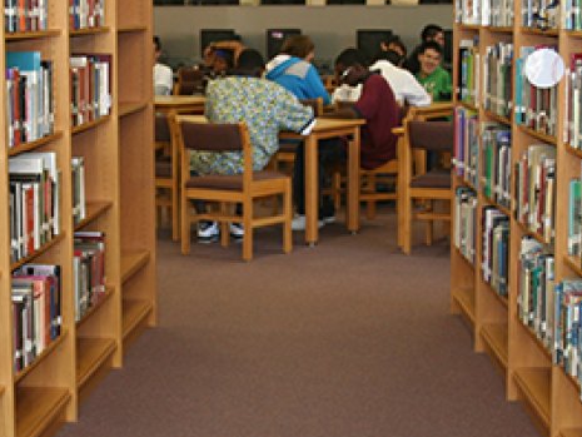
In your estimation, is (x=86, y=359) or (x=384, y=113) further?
(x=384, y=113)

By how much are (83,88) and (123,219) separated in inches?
55.6

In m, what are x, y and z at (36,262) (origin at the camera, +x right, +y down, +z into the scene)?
(-0.85, 0.15, 5.41)

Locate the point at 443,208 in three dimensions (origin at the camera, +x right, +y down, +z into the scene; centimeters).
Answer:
(98, -6, 1038)

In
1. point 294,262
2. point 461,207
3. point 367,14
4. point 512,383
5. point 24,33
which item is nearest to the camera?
point 24,33

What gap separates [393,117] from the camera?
992 centimetres

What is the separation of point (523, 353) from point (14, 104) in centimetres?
209

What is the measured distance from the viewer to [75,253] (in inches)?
223

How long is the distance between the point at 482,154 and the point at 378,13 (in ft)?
33.1

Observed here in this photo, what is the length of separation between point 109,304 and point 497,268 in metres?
1.48

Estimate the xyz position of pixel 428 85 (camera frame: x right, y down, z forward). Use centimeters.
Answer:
(96, -93, 1134)

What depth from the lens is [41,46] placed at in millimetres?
5333

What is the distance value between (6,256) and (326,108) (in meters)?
5.98

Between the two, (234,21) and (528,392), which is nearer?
(528,392)

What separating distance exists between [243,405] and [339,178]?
4915mm

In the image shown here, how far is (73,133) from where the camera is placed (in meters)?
5.69

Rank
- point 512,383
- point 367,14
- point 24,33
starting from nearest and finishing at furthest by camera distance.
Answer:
point 24,33
point 512,383
point 367,14

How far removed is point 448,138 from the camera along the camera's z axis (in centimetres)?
876

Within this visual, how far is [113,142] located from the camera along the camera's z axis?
6025 millimetres

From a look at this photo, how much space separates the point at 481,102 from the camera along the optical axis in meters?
6.32

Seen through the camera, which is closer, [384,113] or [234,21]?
[384,113]

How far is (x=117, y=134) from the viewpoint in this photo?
6.03m

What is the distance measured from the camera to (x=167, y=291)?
306 inches
